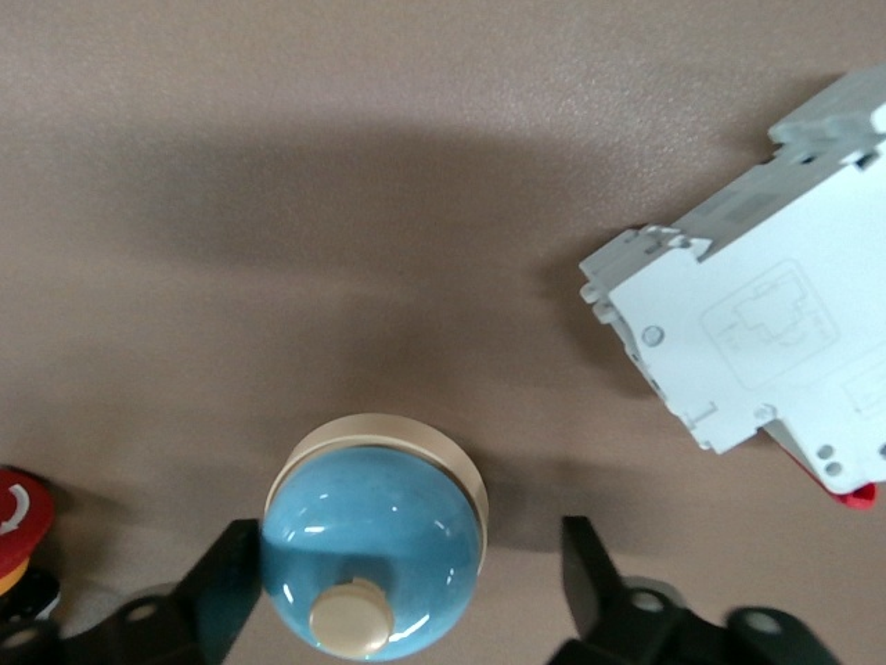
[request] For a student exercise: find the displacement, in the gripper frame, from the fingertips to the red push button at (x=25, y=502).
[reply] Left 112 millimeters, up 12 millimeters, back 6 millimeters
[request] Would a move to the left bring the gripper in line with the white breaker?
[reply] No
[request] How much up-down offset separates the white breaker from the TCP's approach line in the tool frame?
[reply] Up 72 millimeters
